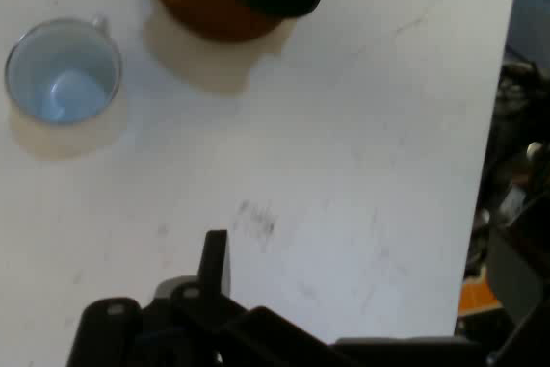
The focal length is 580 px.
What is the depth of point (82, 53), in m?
0.511
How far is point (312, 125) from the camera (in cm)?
53.6
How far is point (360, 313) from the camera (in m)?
0.491
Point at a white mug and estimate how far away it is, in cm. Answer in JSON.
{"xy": [64, 85], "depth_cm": 53.3}
